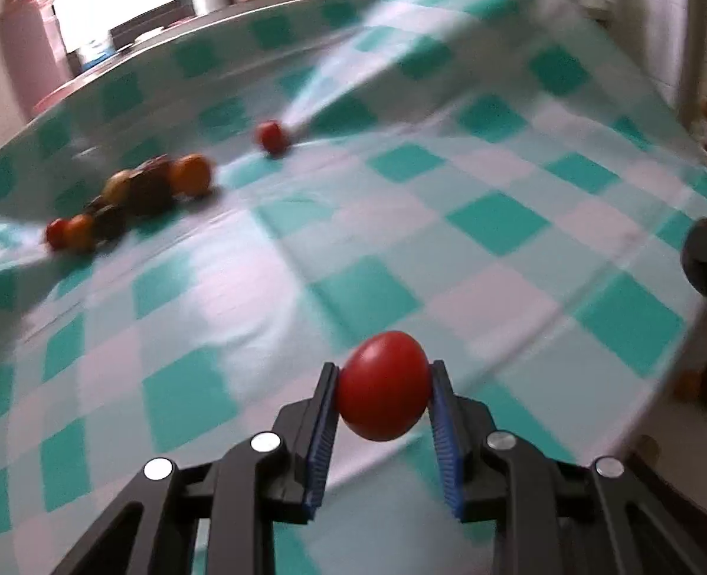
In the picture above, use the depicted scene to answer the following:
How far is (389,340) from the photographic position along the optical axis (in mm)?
113

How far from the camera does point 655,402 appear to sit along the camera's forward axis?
0.123 meters

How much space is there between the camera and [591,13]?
712mm

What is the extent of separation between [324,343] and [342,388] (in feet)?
0.269

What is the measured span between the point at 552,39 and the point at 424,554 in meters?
0.471

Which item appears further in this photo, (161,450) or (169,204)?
(169,204)

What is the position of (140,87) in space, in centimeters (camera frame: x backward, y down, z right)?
(-36.5, -25.9, -28.8)

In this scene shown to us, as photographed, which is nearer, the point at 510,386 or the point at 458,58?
the point at 510,386

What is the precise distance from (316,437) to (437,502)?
0.076 m

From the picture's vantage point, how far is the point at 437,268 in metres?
0.214

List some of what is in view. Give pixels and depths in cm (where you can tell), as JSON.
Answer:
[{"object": "lone red tomato", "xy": [272, 136], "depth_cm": 36.6}, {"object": "pink jug", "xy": [30, 50]}, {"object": "checked tablecloth", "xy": [327, 226], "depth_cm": 26.2}]

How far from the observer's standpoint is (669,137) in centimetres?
26.6

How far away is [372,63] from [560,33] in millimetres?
228

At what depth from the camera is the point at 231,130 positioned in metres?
0.399

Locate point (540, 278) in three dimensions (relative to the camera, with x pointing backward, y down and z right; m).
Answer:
(-0.192, -0.005, 0.108)

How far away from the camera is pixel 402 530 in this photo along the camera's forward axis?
0.393 feet

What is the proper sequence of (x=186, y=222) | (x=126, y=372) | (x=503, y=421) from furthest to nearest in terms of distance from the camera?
(x=186, y=222) > (x=126, y=372) > (x=503, y=421)

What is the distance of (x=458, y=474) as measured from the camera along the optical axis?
0.070m
